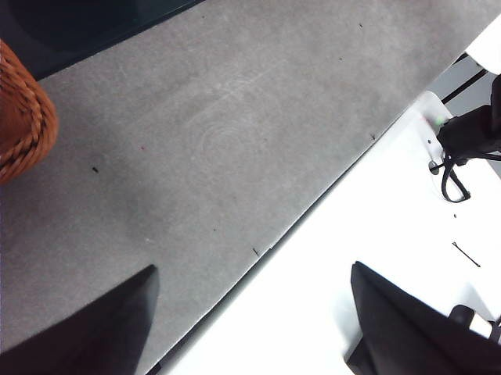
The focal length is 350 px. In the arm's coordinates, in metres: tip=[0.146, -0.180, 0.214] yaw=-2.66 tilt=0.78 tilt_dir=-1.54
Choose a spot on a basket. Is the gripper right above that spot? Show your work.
Basket: at (28, 119)
Where the gripper would land: (164, 295)
Offset right in the picture ≈ -0.104 m
Offset up in the picture ≈ 0.104 m
Picture right, in the arm's axes = (cos(yaw), sin(yaw)) = (cos(-2.66), sin(-2.66)) = (-0.886, -0.463)
Picture up, in the arm's axes = (-sin(yaw), cos(yaw)) = (0.463, -0.886)
Move = offset right × picture right + offset up × picture up = -0.104 × (-0.886, -0.463) + 0.104 × (0.463, -0.886) = (0.140, -0.044) m
Goal = tip + move = (0.146, -0.180) + (0.140, -0.044) = (0.286, -0.224) m
Distance to move = √(0.140² + (-0.044)²) = 0.147 m
Lined up (within 0.02 m)? 0.147 ≥ 0.02, so no
